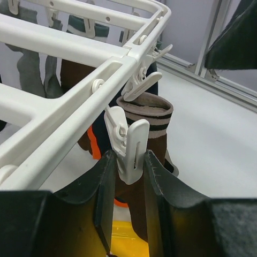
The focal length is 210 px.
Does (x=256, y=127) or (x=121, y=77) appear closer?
(x=121, y=77)

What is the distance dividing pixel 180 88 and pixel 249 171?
14.06 inches

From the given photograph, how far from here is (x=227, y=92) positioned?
706mm

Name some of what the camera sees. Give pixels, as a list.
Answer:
- white clip (126, 136)
- white hanger (56, 114)
- brown sock (144, 114)

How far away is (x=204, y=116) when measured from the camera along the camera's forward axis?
65.7 centimetres

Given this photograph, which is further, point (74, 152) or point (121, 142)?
point (74, 152)

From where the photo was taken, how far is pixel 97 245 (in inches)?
2.93

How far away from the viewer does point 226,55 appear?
0.163 meters

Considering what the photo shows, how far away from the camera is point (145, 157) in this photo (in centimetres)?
12.7

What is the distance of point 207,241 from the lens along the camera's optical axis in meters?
0.036

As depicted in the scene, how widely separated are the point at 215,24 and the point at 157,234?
2.275 ft

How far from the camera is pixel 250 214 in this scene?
32 millimetres

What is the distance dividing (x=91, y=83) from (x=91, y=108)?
0.023 m

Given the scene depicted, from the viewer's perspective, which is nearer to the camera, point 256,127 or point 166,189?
point 166,189

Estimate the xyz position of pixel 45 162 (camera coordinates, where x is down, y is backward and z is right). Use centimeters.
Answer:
(1.4, -8.8, -3.5)

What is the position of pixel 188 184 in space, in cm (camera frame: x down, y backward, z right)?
(13.6, -50.7, 14.5)

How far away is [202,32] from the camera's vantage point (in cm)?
80.0

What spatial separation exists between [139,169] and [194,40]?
2.772ft
